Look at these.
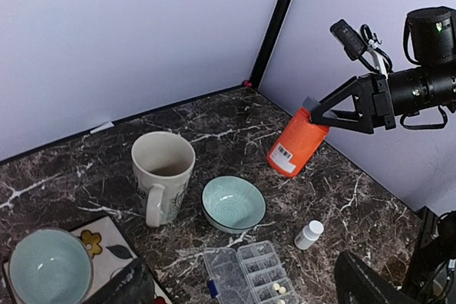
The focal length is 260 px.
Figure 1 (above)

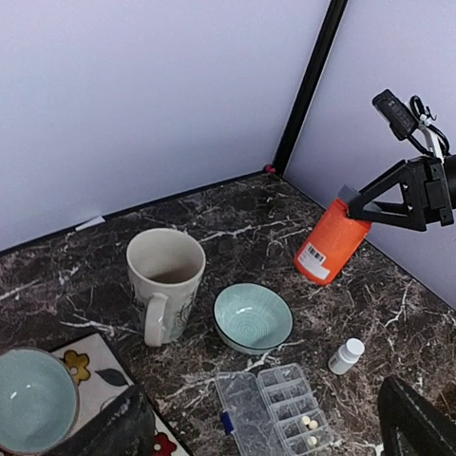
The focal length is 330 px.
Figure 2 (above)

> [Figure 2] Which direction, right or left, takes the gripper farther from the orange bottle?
Left
